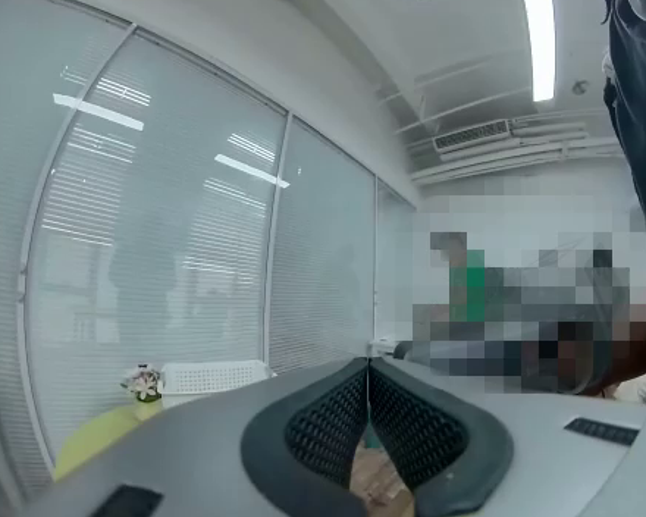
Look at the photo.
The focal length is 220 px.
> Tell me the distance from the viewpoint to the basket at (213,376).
73 cm
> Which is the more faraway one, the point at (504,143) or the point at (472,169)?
the point at (472,169)
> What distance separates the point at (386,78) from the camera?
189 cm
